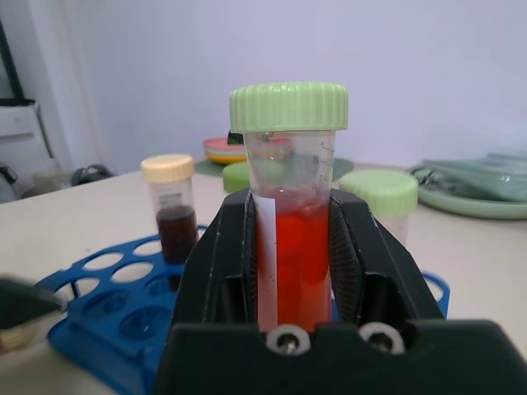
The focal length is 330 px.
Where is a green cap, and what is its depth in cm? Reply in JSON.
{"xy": [278, 106], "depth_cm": 7.6}
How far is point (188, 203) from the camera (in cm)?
22.6
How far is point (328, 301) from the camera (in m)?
0.100
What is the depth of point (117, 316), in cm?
17.8
